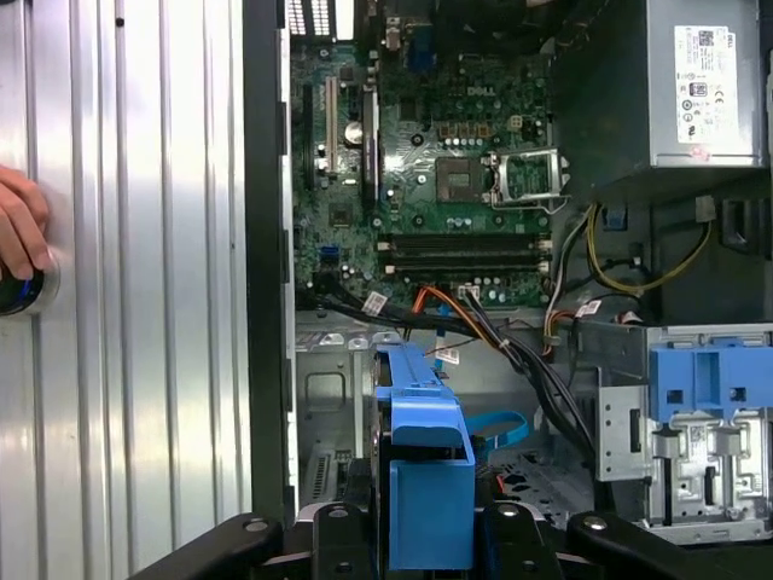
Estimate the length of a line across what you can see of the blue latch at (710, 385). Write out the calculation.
Actual size: about 4.5 cm
Endpoints: (709, 345), (712, 415)
Size in pixels = sqrt((712 - 709)^2 + (415 - 345)^2) = 70 px
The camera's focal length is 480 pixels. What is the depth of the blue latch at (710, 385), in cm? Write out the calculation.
Distance from the camera = focal length * actual size / size in pixels = 480 * 4.5 / 70 = 30.9 cm
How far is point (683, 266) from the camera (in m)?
0.396
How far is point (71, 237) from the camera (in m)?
0.438
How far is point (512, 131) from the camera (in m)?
0.447
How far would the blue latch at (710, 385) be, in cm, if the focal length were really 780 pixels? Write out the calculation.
Distance from the camera = focal length * actual size / size in pixels = 780 * 4.5 / 70 = 50.1 cm
